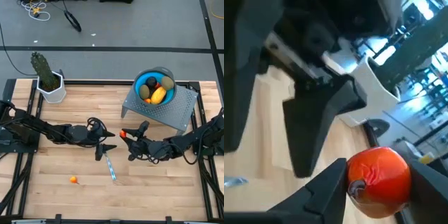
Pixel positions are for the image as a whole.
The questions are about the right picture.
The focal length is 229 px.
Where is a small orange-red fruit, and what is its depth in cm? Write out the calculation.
Position in the image: (379, 180)
Endpoints: (378, 147), (378, 217)
Apparent size = 217 − 147 = 70 px
Actual size ≈ 2.9 cm
Distance = focal length × actual size ÷ apparent size = 229 × 2.9 ÷ 70 = 9.5 cm
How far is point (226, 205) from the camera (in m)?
0.24
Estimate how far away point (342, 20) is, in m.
0.16
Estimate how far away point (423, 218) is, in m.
0.08
